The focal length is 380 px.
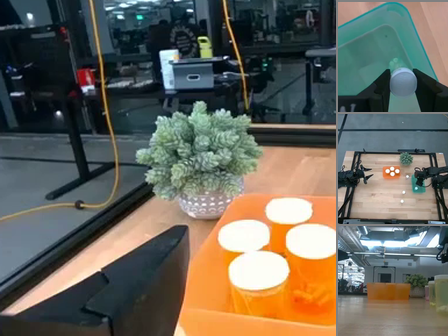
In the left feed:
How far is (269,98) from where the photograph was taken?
10.426ft

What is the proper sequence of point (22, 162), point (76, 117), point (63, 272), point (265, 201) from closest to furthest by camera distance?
point (265, 201)
point (63, 272)
point (76, 117)
point (22, 162)

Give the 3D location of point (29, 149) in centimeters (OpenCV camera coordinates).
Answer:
(-147.3, -19.8, 452.9)

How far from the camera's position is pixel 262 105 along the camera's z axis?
3211 mm

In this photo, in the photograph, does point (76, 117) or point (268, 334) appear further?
point (76, 117)

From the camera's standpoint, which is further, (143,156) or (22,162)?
(22,162)

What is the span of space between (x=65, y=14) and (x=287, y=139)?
3455mm

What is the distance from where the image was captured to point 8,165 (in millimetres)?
4100

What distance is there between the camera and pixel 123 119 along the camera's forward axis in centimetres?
377.7

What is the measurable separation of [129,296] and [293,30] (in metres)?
3.353

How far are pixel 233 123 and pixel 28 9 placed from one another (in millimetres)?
3935

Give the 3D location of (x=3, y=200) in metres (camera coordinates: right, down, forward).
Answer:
(-1.236, 0.255, 3.197)

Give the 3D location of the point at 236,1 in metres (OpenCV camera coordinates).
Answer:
(0.569, -1.372, 3.093)

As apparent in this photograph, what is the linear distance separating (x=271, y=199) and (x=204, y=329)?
0.176 m

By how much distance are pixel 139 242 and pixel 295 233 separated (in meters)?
0.229

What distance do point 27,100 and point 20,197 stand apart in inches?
32.78

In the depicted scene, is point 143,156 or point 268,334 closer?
point 268,334

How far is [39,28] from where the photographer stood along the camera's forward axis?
2527mm

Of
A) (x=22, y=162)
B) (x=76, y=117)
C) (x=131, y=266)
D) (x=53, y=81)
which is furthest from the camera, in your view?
(x=22, y=162)

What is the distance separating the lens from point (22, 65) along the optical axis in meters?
2.655

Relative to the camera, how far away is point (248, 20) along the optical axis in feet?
10.143

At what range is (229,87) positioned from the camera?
2164 millimetres

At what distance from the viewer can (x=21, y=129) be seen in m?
4.671
